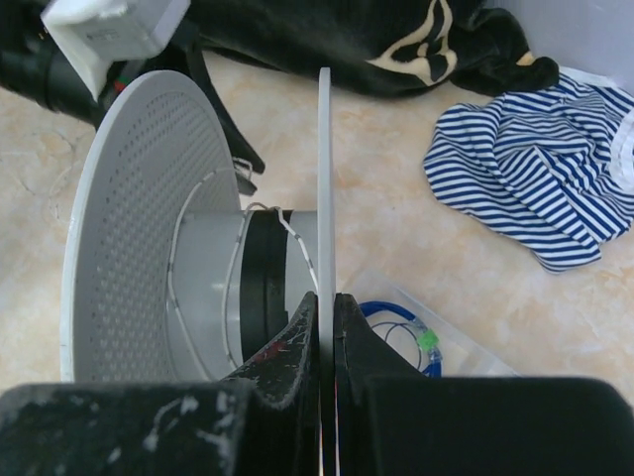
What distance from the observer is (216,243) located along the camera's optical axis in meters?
0.169

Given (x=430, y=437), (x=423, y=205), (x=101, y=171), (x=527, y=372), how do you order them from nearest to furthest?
(x=430, y=437) < (x=101, y=171) < (x=527, y=372) < (x=423, y=205)

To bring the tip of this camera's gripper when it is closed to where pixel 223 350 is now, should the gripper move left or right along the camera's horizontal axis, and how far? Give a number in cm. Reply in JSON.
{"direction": "left", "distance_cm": 4.1}

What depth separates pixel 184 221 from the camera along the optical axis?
0.572 ft

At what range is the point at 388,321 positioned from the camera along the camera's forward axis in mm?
443

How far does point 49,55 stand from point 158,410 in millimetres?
281

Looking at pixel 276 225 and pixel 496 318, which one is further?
pixel 496 318

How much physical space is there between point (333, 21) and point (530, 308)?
1.185ft

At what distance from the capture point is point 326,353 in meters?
0.099

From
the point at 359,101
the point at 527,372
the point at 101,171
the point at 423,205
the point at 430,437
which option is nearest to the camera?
the point at 430,437

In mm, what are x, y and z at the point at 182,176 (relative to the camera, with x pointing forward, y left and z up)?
(175, 53, 25)

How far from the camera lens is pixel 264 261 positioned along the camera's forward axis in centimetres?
16.5

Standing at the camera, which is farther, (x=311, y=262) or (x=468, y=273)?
(x=468, y=273)

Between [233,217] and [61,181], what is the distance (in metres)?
0.502

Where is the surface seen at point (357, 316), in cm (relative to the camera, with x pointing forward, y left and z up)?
(11.6, -1.1, -2.1)

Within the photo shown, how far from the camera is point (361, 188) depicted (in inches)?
20.09

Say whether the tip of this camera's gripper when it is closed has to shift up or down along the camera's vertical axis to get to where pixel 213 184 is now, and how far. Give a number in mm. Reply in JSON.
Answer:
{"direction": "up", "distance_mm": 46}

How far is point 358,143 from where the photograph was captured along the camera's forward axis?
1.739 feet

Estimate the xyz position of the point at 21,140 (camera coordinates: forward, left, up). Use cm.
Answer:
(60.7, 40.2, 13.3)

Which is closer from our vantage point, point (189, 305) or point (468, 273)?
point (189, 305)

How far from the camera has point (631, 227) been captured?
44.7 centimetres

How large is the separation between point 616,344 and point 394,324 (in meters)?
0.227

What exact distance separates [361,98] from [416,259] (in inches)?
8.80

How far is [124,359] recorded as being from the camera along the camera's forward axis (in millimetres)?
132

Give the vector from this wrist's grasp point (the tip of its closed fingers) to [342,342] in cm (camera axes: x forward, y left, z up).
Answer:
(-5.1, 0.0, -0.2)

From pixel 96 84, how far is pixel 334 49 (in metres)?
0.300

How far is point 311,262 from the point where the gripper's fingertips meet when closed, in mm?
21
